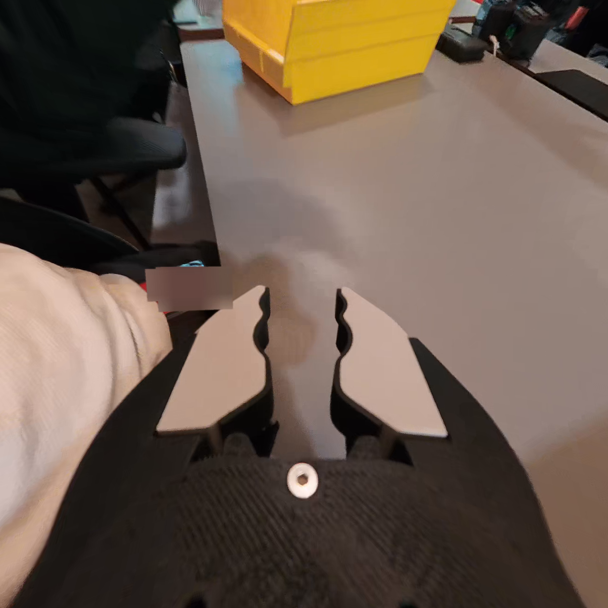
The real-world distance between the spot at pixel <469, 123> and the spot at pixel <1, 159> is approximately 53.6 cm.
The spot at pixel <92, 300> is at a depth of 21.4 cm.
From the camera's viewpoint, the closer of the spot at pixel <469, 123> and the spot at pixel <1, 159> is the spot at pixel <1, 159>.
The range from the camera to the spot at pixel <180, 164> is 28.5 cm.
From the spot at pixel <180, 164> to the spot at pixel <331, 520> it is 34.1 cm.
